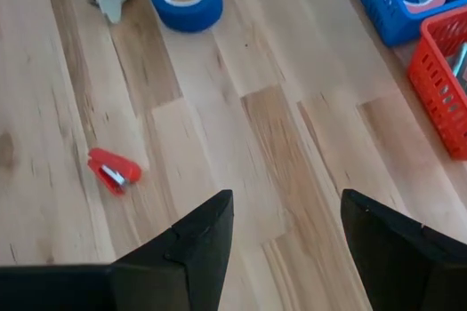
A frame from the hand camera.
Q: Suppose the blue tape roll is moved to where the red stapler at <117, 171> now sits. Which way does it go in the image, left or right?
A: Left
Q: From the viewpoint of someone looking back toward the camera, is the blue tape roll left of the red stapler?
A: Yes
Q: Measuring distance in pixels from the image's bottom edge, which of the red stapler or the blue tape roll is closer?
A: The red stapler
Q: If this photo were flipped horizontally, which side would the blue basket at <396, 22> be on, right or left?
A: Left
